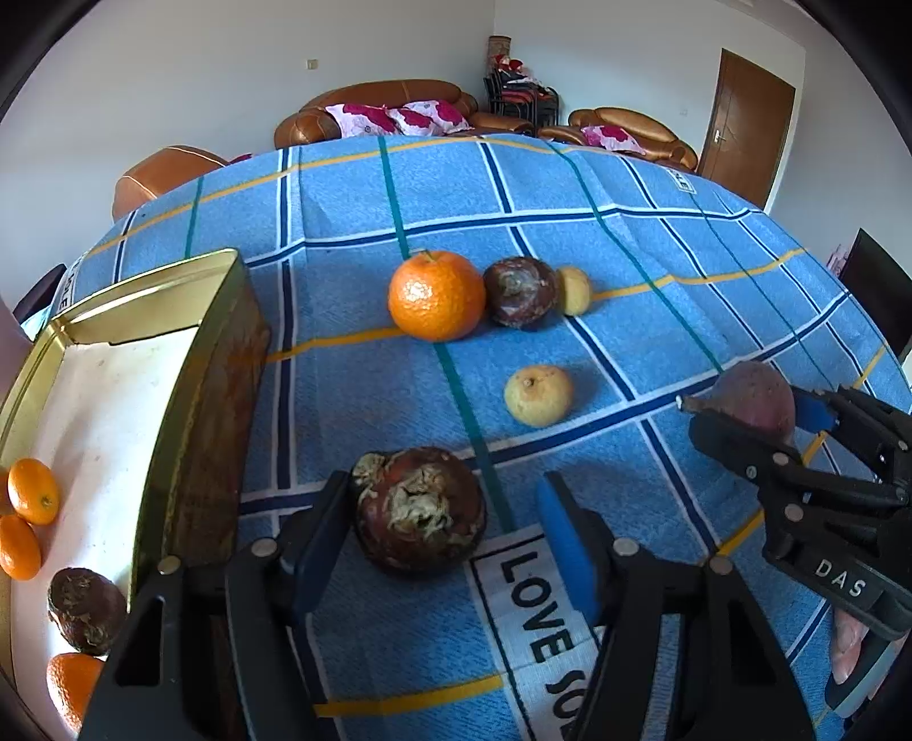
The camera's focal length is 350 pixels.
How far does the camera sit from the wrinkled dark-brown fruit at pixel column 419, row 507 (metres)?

0.092 metres

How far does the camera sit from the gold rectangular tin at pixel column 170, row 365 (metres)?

0.152 metres

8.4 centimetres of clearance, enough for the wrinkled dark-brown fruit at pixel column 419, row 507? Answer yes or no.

yes

